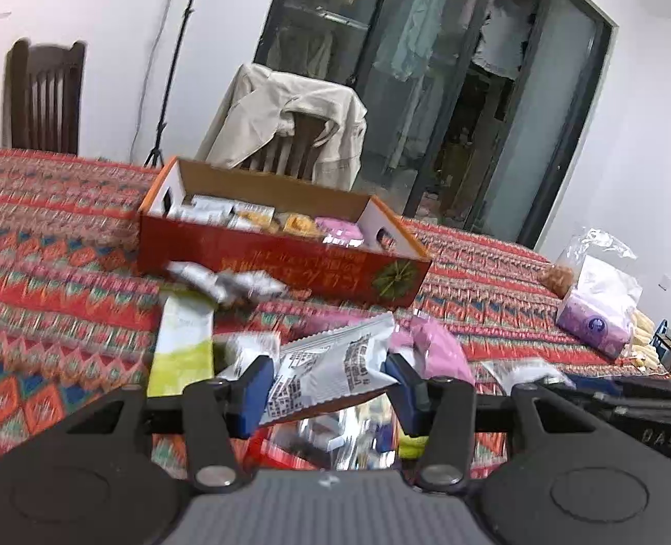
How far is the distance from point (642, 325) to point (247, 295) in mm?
743

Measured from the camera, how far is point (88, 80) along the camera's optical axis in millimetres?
993

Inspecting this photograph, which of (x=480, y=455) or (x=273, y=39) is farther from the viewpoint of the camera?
(x=273, y=39)

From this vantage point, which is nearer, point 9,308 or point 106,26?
point 9,308

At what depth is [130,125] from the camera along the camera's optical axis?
1.481m

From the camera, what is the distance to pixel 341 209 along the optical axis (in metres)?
0.623

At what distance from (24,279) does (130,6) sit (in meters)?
1.330

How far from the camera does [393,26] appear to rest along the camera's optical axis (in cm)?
203.9

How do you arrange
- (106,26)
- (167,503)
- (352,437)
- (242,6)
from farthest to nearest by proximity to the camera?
(242,6) > (106,26) > (352,437) > (167,503)

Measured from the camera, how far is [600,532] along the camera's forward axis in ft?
0.121

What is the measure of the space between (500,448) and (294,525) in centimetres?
31.4

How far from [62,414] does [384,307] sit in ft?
1.174

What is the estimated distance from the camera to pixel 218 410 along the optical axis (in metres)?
0.084

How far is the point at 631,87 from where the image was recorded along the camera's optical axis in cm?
205.7

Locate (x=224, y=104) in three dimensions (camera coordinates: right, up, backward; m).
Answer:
(-0.388, 0.589, -1.224)

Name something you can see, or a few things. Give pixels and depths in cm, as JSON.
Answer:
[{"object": "patterned red tablecloth", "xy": [24, 261], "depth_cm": 30.6}, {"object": "orange cardboard box", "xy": [282, 261], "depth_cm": 39.6}, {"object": "beige jacket", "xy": [263, 110], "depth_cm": 122.4}, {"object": "green packet", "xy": [182, 338], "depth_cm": 27.5}, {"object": "white snack packet", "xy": [334, 364], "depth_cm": 13.3}]

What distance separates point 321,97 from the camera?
1253 mm

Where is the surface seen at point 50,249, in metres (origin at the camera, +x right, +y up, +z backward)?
(-0.312, 0.025, -0.339)
